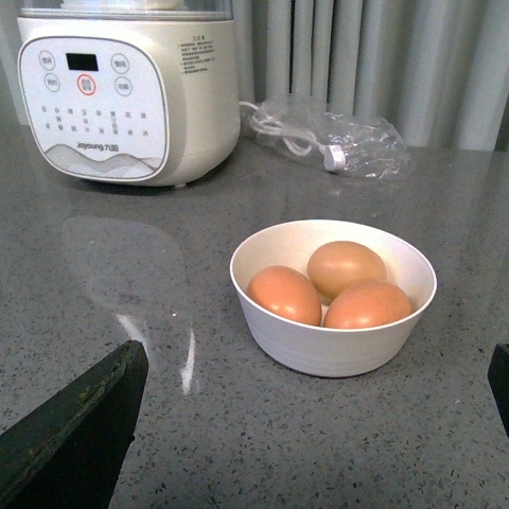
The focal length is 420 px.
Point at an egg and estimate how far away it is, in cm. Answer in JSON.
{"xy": [279, 288], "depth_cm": 23.9}
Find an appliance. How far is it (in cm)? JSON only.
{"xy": [128, 82], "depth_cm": 37.8}
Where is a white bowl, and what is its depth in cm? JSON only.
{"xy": [314, 350], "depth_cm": 21.7}
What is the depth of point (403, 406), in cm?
22.1
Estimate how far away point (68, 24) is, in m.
0.37
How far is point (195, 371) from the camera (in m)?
0.24
